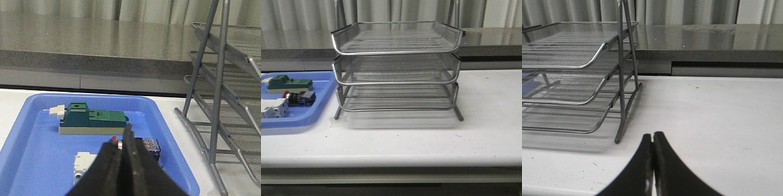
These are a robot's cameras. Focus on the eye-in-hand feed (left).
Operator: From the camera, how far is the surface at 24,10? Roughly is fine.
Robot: It's 122cm away.
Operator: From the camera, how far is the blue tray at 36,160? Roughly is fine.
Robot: It's 45cm away.
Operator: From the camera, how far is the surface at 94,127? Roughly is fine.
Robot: It's 53cm away.
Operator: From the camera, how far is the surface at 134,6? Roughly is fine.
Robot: It's 121cm away.
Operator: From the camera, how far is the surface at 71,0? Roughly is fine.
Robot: It's 119cm away.
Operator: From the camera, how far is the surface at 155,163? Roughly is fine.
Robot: It's 10cm away.
